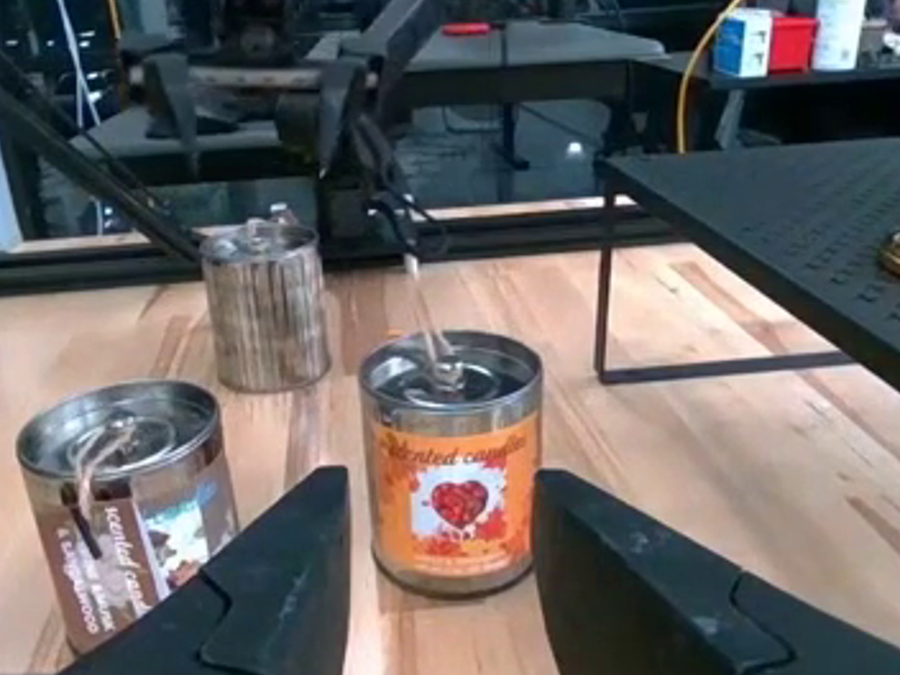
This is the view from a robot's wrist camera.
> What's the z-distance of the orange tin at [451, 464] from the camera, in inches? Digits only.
13
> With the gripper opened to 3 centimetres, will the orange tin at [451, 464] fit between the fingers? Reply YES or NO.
NO
